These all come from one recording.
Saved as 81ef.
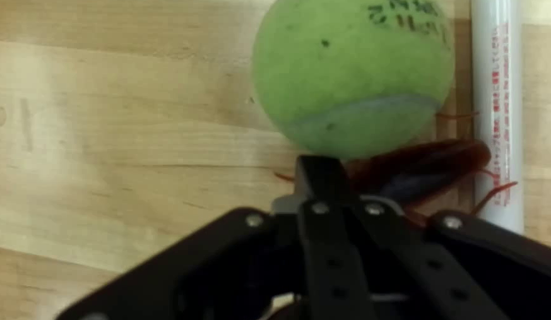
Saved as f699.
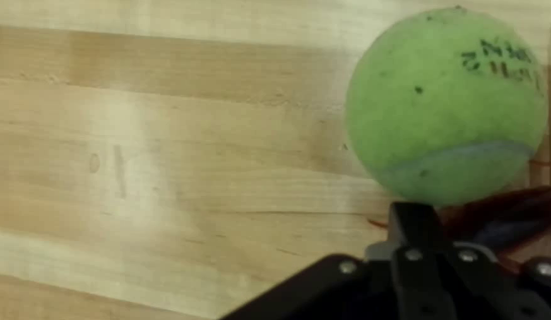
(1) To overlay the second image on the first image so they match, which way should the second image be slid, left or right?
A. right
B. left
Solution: B
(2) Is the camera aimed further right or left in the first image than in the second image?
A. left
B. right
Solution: B
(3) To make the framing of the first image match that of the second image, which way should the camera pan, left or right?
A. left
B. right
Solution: A
